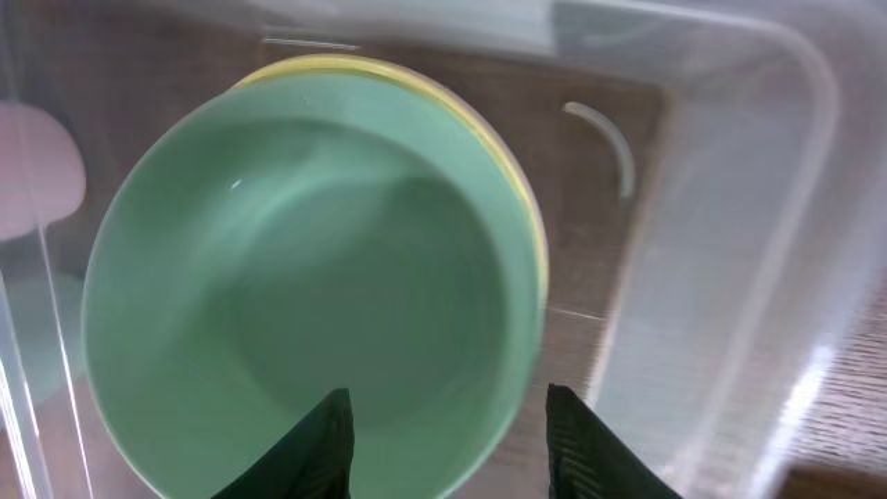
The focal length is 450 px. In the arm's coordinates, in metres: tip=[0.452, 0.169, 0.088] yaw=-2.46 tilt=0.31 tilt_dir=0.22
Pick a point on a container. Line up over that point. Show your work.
Container: pixel (715, 268)
Where the gripper would land: (504, 270)
Gap right in the picture ~ 0.075 m
Gap up in the picture ~ 0.009 m
Picture right, in the arm's axes = (cos(yaw), sin(yaw)) = (cos(-2.46), sin(-2.46)) = (-0.777, -0.630)
Picture up, in the arm's axes = (-sin(yaw), cos(yaw)) = (0.630, -0.777)
Move = gap right * picture right + gap up * picture up = 0.075 * (-0.777, -0.630) + 0.009 * (0.630, -0.777) = (-0.053, -0.054) m
Goal = tip + move = (0.452, 0.169) + (-0.053, -0.054) = (0.399, 0.115) m
Length of the move = sqrt((-0.053)**2 + (-0.054)**2) = 0.076 m
Lined up already (within 0.02 m)? 0.076 >= 0.02, so no
